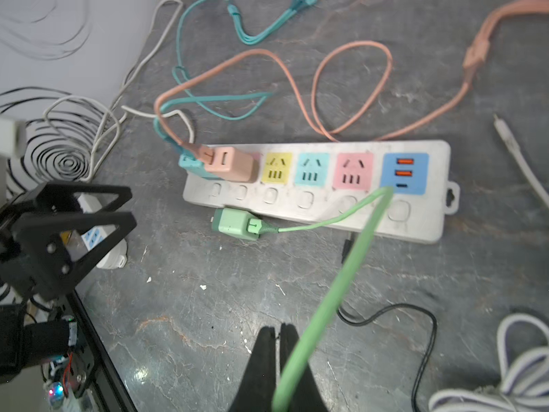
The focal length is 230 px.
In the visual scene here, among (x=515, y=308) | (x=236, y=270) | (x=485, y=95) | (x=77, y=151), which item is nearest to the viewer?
(x=515, y=308)

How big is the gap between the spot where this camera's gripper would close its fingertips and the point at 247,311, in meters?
0.191

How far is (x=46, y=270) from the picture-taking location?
0.618ft

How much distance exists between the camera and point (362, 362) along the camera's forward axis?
0.206 metres

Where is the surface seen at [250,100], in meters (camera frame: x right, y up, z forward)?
(-0.036, 0.147, 0.344)

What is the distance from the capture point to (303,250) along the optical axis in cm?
25.5

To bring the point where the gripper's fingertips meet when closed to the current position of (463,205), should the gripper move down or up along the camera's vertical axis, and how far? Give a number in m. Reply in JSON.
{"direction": "up", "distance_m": 0.050}

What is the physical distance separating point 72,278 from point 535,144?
39.8 cm

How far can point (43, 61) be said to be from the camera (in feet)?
1.622

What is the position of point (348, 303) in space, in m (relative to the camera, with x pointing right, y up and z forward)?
(0.072, -0.088, 0.221)

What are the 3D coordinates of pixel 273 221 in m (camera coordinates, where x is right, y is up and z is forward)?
(-0.001, -0.017, 0.281)

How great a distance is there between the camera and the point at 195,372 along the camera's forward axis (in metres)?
0.289

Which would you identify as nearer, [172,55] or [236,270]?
[236,270]

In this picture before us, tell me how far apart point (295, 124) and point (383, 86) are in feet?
0.347

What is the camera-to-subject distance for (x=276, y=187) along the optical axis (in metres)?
0.254

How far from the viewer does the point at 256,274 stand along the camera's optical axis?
0.277 metres

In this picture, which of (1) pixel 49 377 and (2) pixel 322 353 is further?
(1) pixel 49 377

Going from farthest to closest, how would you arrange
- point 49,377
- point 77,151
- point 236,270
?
1. point 77,151
2. point 49,377
3. point 236,270

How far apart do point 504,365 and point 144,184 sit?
505 millimetres

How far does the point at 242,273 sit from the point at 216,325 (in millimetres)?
69

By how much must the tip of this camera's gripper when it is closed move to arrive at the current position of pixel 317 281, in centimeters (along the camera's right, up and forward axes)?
(4.4, -2.3, 14.5)

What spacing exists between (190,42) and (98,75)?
0.285 metres

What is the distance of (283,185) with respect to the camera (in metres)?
0.250

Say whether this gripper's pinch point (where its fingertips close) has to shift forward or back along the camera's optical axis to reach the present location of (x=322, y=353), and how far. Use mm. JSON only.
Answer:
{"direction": "forward", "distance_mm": 128}

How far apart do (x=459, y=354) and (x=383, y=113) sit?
211 mm

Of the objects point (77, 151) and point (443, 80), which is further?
point (77, 151)

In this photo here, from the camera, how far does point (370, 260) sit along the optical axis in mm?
220
